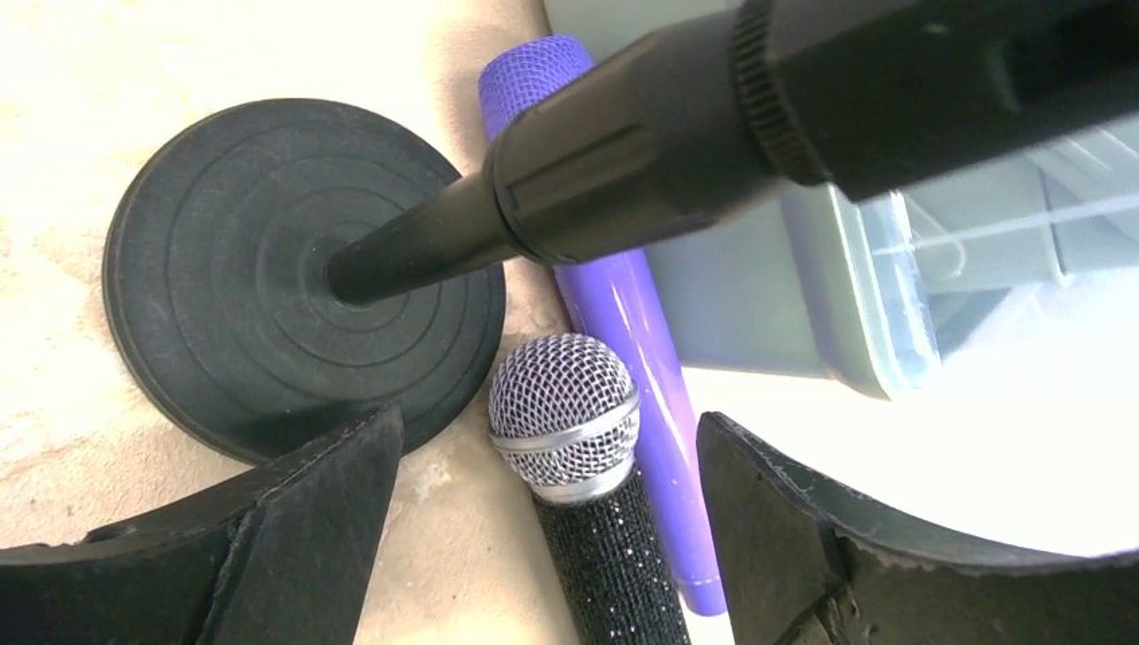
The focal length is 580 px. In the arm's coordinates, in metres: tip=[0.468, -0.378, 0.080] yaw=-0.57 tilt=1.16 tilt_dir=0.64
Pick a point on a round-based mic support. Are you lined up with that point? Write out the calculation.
Round-based mic support: at (262, 362)
Going straight down, the gripper lands at: (456, 423)
Gap right in the picture: about -0.059 m
Gap up in the picture: about 0.014 m
Picture right, in the arm's axes = (cos(yaw), sin(yaw)) = (cos(-0.57), sin(-0.57)) = (0.842, -0.540)
Picture up, in the arm's axes = (-sin(yaw), cos(yaw)) = (0.540, 0.842)
Move = gap right * picture right + gap up * picture up = -0.059 * (0.842, -0.540) + 0.014 * (0.540, 0.842) = (-0.042, 0.044) m
Goal = tip + move = (0.468, -0.378) + (-0.042, 0.044) = (0.426, -0.334) m
Length of the move = sqrt((-0.042)^2 + 0.044^2) = 0.061 m
Lined up (within 0.02 m)? 0.061 >= 0.02, so no
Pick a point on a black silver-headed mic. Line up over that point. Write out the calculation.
Black silver-headed mic: at (563, 390)
Going straight down, the gripper lands at: (456, 423)
Gap right in the picture: about 0.017 m
Gap up in the picture: about 0.010 m
Picture right, in the arm's axes = (cos(yaw), sin(yaw)) = (cos(-0.57), sin(-0.57)) = (0.842, -0.540)
Picture up, in the arm's axes = (-sin(yaw), cos(yaw)) = (0.540, 0.842)
Move = gap right * picture right + gap up * picture up = 0.017 * (0.842, -0.540) + 0.010 * (0.540, 0.842) = (0.020, -0.001) m
Goal = tip + move = (0.468, -0.378) + (0.020, -0.001) = (0.488, -0.379) m
Length of the move = sqrt(0.020^2 + (-0.001)^2) = 0.02002 m
Lined up already (within 0.02 m)? 0.02002 >= 0.02, so no
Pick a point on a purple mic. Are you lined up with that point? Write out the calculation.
Purple mic: at (606, 288)
Going straight down, the gripper lands at: (456, 423)
Gap right in the picture: about 0.040 m
Gap up in the picture: about 0.046 m
Picture right, in the arm's axes = (cos(yaw), sin(yaw)) = (cos(-0.57), sin(-0.57)) = (0.842, -0.540)
Picture up, in the arm's axes = (-sin(yaw), cos(yaw)) = (0.540, 0.842)
Move = gap right * picture right + gap up * picture up = 0.040 * (0.842, -0.540) + 0.046 * (0.540, 0.842) = (0.059, 0.017) m
Goal = tip + move = (0.468, -0.378) + (0.059, 0.017) = (0.527, -0.361) m
Length of the move = sqrt(0.059^2 + 0.017^2) = 0.061 m
Lined up (within 0.02 m)? 0.061 >= 0.02, so no
